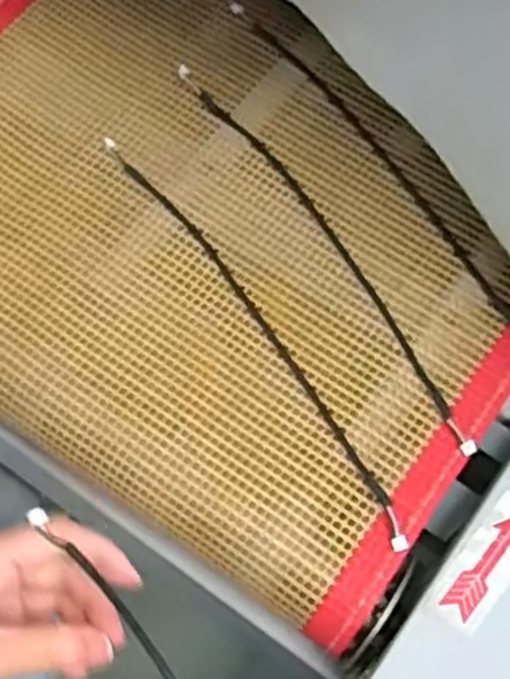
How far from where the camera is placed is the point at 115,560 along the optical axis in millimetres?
333

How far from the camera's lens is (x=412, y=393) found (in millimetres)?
436

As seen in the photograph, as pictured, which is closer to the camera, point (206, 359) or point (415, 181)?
point (206, 359)

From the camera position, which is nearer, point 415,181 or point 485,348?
point 485,348

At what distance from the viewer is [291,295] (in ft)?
1.517

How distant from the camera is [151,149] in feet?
1.619

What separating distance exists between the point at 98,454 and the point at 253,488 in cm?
8.2

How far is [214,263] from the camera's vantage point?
0.469 meters

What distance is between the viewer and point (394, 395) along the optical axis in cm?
43.5

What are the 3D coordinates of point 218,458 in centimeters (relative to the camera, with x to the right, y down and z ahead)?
(-1.8, 6.0, 41.6)

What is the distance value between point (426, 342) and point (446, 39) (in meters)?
0.145

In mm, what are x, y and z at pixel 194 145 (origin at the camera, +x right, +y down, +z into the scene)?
(-35, -110, 496)

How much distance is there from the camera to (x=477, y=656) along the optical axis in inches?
14.38

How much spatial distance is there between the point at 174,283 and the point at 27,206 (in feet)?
0.328

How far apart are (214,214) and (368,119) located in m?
0.112

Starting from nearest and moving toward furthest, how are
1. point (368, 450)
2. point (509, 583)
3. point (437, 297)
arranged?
point (509, 583)
point (368, 450)
point (437, 297)

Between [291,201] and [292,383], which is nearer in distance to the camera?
[292,383]

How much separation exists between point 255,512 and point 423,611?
0.301ft

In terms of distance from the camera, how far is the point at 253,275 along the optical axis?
467mm

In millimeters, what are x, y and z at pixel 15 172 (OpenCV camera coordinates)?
(-138, -95, 486)

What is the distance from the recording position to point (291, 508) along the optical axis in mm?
406

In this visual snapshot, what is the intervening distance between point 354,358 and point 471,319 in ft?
0.221

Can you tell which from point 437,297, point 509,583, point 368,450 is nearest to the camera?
point 509,583
